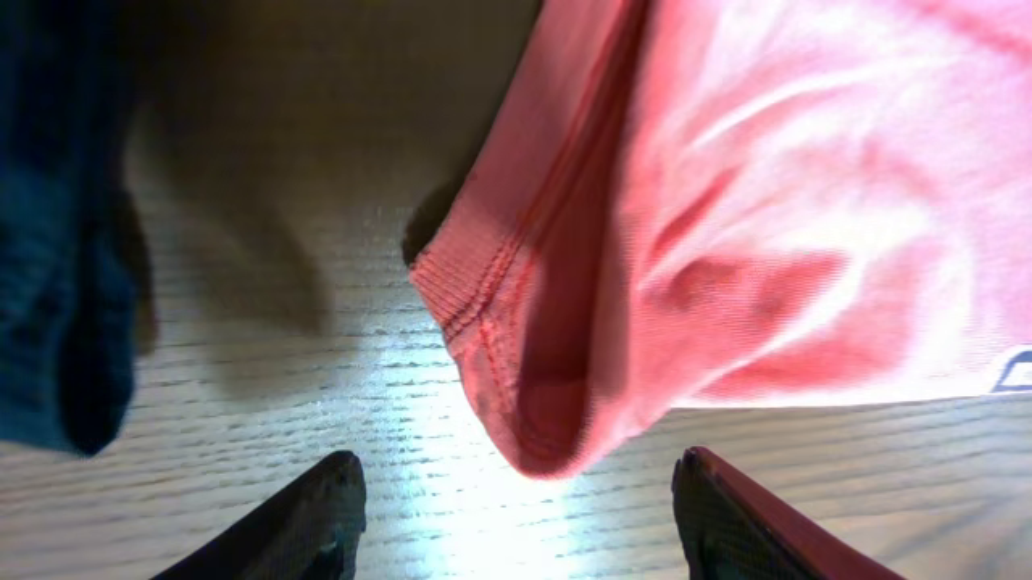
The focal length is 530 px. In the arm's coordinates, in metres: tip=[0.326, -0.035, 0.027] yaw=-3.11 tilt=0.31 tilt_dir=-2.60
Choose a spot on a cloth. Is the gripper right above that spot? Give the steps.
Cloth: at (66, 287)
Where the gripper would land: (476, 388)
Offset right in the image ≈ -0.070 m
Offset up in the image ≈ 0.036 m
Image right, in the arm's axes = (cos(yaw), sin(yaw)) = (cos(-3.11), sin(-3.11)) = (-1.000, -0.032)
Image up, in the arm's axes = (-sin(yaw), cos(yaw)) = (0.032, -1.000)
Move = offset right · image right + offset up · image up = -0.070 · (-1.000, -0.032) + 0.036 · (0.032, -1.000) = (0.071, -0.034) m
New position = tip + move = (0.326, -0.035) + (0.071, -0.034) = (0.397, -0.069) m
Distance to move = √(0.071² + (-0.034)²) = 0.079 m
Lined up (within 0.02 m)? 0.079 ≥ 0.02, so no
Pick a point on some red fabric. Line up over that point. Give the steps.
Red fabric: at (732, 239)
Where the gripper would land: (476, 388)
Offset right in the image ≈ 0.068 m
Offset up in the image ≈ 0.034 m
Image right, in the arm's axes = (cos(yaw), sin(yaw)) = (cos(-3.11), sin(-3.11)) = (-1.000, -0.032)
Image up, in the arm's axes = (-sin(yaw), cos(yaw)) = (0.032, -1.000)
Move = offset right · image right + offset up · image up = 0.068 · (-1.000, -0.032) + 0.034 · (0.032, -1.000) = (-0.067, -0.036) m
New position = tip + move = (0.326, -0.035) + (-0.067, -0.036) = (0.259, -0.071) m
Distance to move = √((-0.067)² + (-0.036)²) = 0.076 m
Lined up already (within 0.02 m)? 0.076 ≥ 0.02, so no
